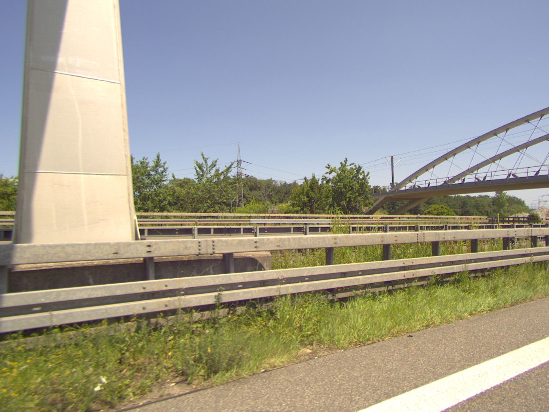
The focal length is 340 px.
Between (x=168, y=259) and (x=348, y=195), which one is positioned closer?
(x=168, y=259)

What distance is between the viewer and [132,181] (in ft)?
81.0

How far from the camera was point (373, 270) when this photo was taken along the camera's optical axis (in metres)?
5.24

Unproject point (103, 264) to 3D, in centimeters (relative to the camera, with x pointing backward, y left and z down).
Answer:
(-361, 185, 61)

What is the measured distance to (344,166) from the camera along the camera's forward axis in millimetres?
34163

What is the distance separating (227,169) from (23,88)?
25207 mm

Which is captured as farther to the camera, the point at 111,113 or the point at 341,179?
the point at 341,179

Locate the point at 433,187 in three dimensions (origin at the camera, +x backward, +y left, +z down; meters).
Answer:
(-54.34, -25.10, -2.82)

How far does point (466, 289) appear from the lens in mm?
5811

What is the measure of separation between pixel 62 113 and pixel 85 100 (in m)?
0.32

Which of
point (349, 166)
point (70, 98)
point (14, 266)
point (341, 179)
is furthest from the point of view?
point (349, 166)

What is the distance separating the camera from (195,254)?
413cm

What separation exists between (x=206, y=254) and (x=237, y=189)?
23825 mm

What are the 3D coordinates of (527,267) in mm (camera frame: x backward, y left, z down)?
(-6986, -5114, 1204)

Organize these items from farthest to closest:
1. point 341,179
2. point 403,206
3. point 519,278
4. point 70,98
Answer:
point 403,206
point 341,179
point 519,278
point 70,98

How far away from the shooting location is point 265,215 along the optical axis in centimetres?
2973

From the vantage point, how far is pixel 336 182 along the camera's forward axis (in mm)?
33128

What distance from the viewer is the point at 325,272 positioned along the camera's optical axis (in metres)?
4.70

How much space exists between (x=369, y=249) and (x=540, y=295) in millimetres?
3030

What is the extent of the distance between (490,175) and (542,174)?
5498mm

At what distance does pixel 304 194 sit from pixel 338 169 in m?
7.95

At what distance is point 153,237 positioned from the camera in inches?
146
